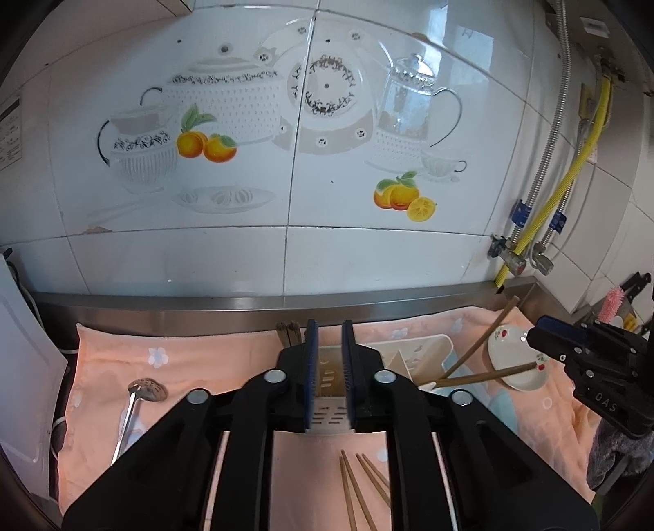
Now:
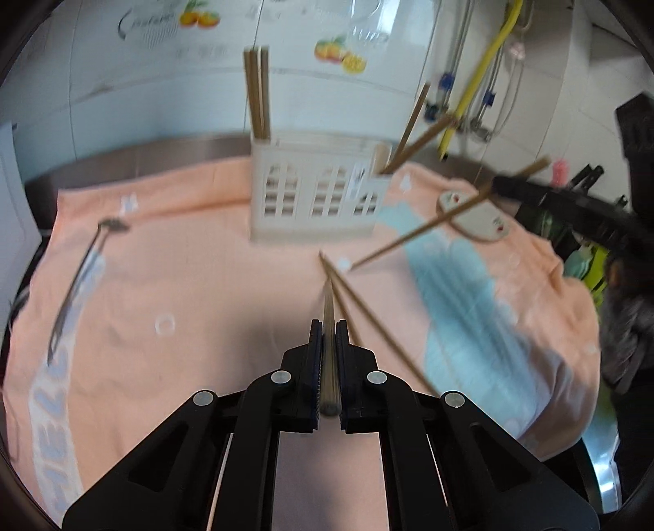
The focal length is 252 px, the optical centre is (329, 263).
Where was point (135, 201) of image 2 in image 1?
[164, 354]
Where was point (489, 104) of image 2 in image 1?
[559, 228]
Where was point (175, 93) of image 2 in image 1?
[191, 250]
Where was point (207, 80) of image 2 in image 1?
[231, 238]
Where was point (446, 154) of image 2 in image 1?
[503, 285]
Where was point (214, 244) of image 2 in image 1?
hidden
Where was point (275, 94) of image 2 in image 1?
[321, 256]
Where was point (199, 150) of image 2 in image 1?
[231, 320]
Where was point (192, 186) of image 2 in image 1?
[227, 357]
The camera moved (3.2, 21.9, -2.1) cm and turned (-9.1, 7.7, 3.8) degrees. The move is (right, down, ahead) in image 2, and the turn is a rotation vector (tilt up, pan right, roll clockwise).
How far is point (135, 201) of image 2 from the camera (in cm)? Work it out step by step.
Same point in image 1: (164, 354)
Lens distortion: too large to triangulate
Depth by eye ≈ 32.1 cm
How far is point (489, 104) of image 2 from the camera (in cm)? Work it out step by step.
Same point in image 1: (559, 228)
Lens distortion: too large to triangulate
Depth by eye ≈ 41.7 cm
